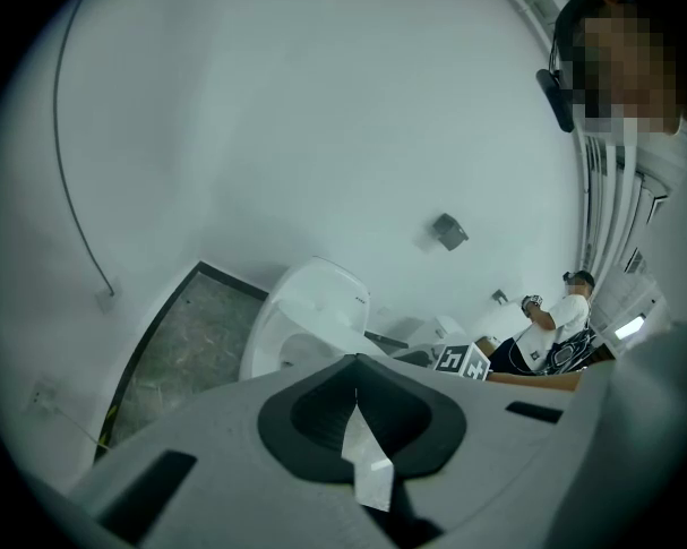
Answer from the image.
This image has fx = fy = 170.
Of pixel (417, 258) and pixel (308, 293), which lies nearer to the camera?
Answer: Pixel (308, 293).
i need the depth for pixel (482, 196)
Roughly is fine.
Answer: 76 cm.
For my depth test, please say which of pixel (495, 328) and pixel (212, 255) is the farther object.
Answer: Pixel (495, 328).
What distance is pixel (480, 237) from the camera at? Roughly is fine.
Answer: 93 cm.
